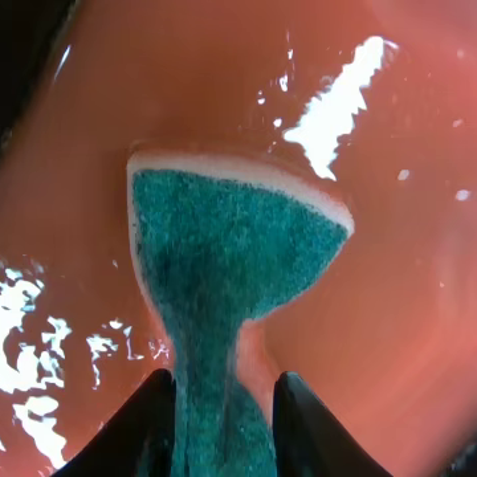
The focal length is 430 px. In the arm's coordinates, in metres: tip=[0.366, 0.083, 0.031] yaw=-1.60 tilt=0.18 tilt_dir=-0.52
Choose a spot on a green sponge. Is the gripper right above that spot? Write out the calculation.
Green sponge: pixel (237, 244)
Where the gripper would land: (214, 337)
Error right in the image ≈ 0.006 m
Error up in the image ≈ 0.025 m
Image right, in the arm's axes = (cos(yaw), sin(yaw)) = (cos(-1.60), sin(-1.60)) = (-0.029, -1.000)
Image up, in the arm's axes = (-sin(yaw), cos(yaw)) = (1.000, -0.029)
Move = error right * image right + error up * image up = 0.006 * (-0.029, -1.000) + 0.025 * (1.000, -0.029) = (0.025, -0.007) m
Goal = tip + move = (0.366, 0.083) + (0.025, -0.007) = (0.391, 0.076) m
Length of the move = sqrt(0.025^2 + (-0.007)^2) = 0.026 m
Lined up (within 0.02 m)? 0.026 >= 0.02, so no
